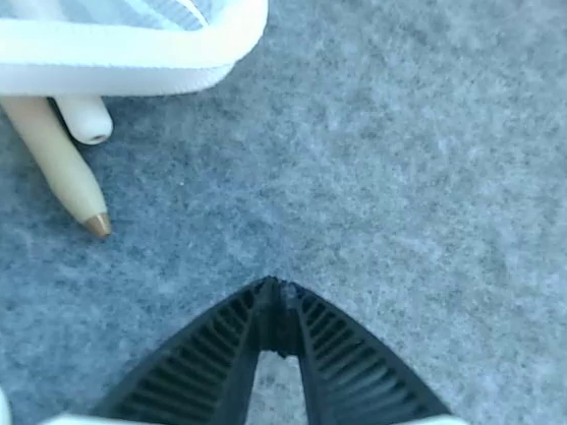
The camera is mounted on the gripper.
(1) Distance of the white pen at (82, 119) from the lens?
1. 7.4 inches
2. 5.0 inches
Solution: 2.
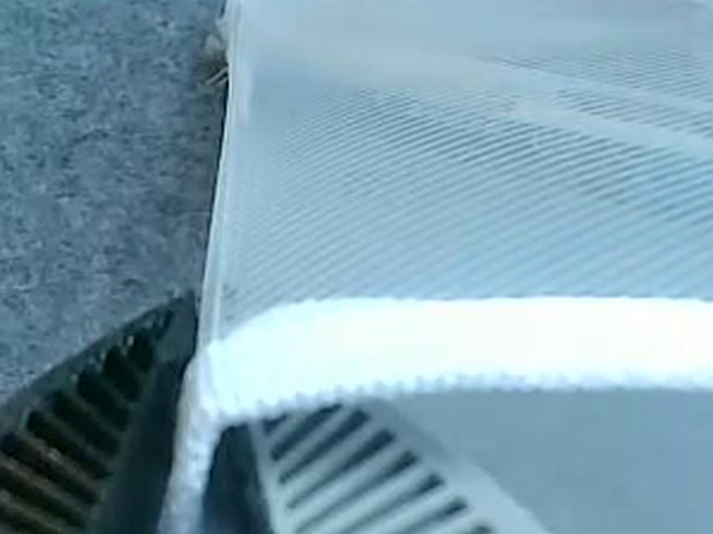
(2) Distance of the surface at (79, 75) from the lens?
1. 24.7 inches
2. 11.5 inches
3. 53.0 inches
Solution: 2.
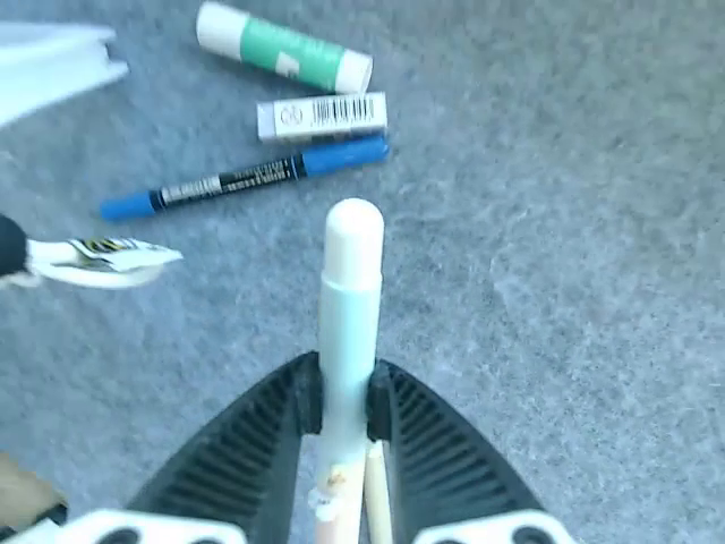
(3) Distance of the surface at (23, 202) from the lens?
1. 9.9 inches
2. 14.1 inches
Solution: 1.
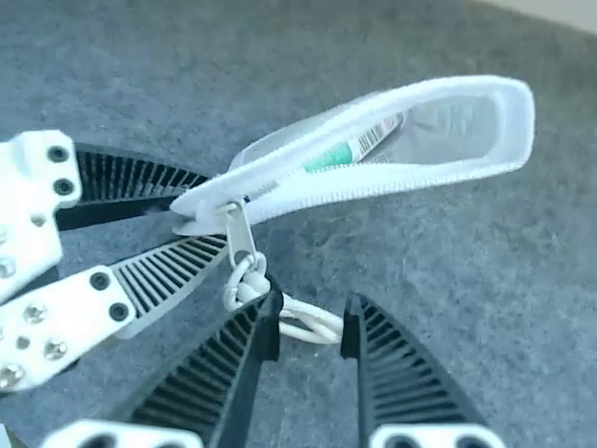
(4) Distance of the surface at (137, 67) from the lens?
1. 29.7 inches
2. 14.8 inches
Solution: 2.
